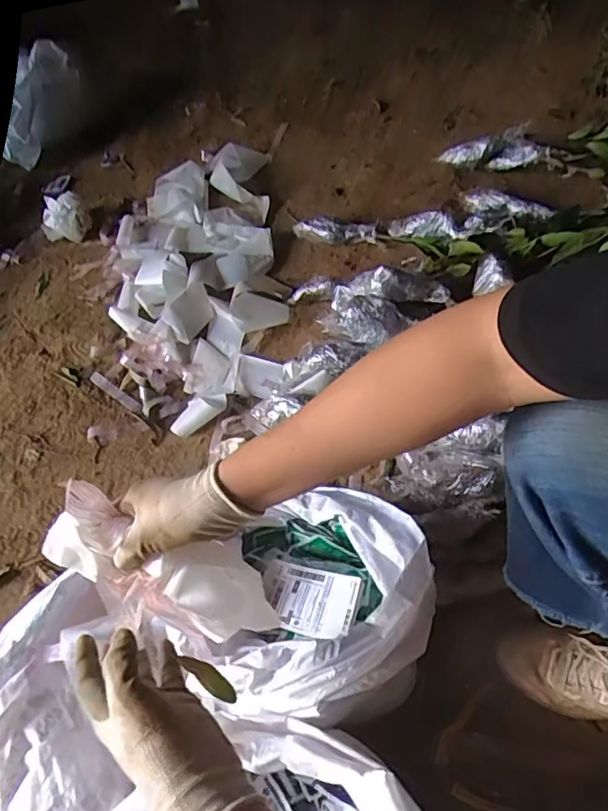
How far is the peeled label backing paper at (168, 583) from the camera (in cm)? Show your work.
Edges: (46, 537), (278, 624)
Actual span ≈ 21.7 cm
Span in pixels = √((278 − 46)² + (624 − 537)²) = 248 px
Focal length ≈ 540 px
Depth = focal length × actual span / span in pixels = 540 × 21.7 / 248 = 47.2 cm
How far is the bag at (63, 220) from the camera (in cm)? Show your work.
Edges: (69, 190), (70, 241)
Actual span ≈ 11.9 cm
Span in pixels = √((70 − 69)² + (241 − 190)²) = 51 px
Depth = focal length × actual span / span in pixels = 540 × 11.9 / 51 = 126.0 cm
